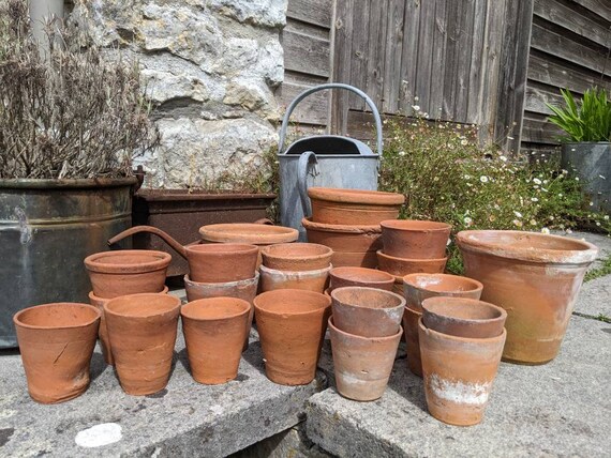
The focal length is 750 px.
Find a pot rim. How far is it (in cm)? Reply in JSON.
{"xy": [527, 253], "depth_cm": 110.2}
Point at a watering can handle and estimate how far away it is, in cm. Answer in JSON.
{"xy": [331, 87], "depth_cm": 165.2}
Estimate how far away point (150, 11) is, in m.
1.532
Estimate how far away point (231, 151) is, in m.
1.699
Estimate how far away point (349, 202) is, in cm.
134.1
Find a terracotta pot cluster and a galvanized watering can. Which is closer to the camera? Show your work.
Terracotta pot cluster: at (460, 356), depth ≈ 96.0 cm
Galvanized watering can: at (323, 163), depth ≈ 155.1 cm
Compare the depths: 96.0 < 155.1
Answer: terracotta pot cluster
